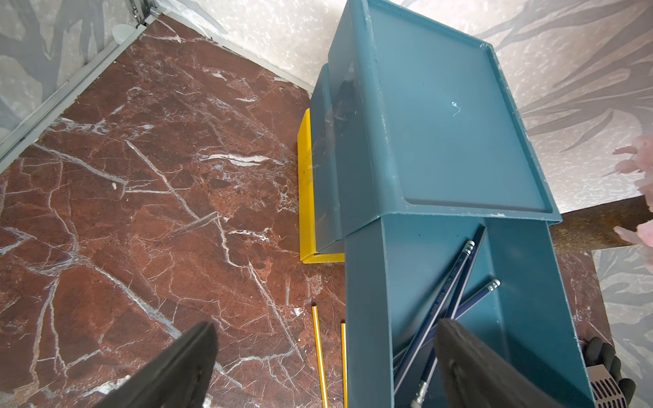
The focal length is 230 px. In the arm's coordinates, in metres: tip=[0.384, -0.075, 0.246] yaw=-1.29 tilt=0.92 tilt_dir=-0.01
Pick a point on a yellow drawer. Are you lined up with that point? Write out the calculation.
Yellow drawer: at (305, 194)
Going straight down, the gripper lands at: (261, 314)
Offset right in the image ≈ 0.042 m
Offset up in the image ≈ 0.149 m
Image right, in the arm's axes = (cos(yaw), sin(yaw)) = (cos(-1.29), sin(-1.29)) = (0.277, -0.961)
Image up, in the arm's axes = (-sin(yaw), cos(yaw)) = (0.961, 0.277)
Move = offset right * image right + offset up * image up = 0.042 * (0.277, -0.961) + 0.149 * (0.961, 0.277) = (0.155, 0.001) m
Target = tip + move = (0.384, -0.075) + (0.155, 0.001) = (0.539, -0.074) m
Length of the move = sqrt(0.155^2 + 0.001^2) = 0.155 m
Lined up (within 0.02 m)? 0.155 >= 0.02, so no
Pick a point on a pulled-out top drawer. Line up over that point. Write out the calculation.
Pulled-out top drawer: at (512, 318)
Going straight down, the gripper lands at: (261, 314)
Offset right in the image ≈ 0.233 m
Offset up in the image ≈ -0.004 m
Image right, in the arm's axes = (cos(yaw), sin(yaw)) = (cos(-1.29), sin(-1.29)) = (0.277, -0.961)
Image up, in the arm's axes = (-sin(yaw), cos(yaw)) = (0.961, 0.277)
Move = offset right * image right + offset up * image up = 0.233 * (0.277, -0.961) + (-0.004) * (0.961, 0.277) = (0.061, -0.225) m
Target = tip + move = (0.384, -0.075) + (0.061, -0.225) = (0.445, -0.300) m
Length of the move = sqrt(0.061^2 + (-0.225)^2) = 0.233 m
Lined up to begin with (within 0.02 m)? 0.233 >= 0.02, so no
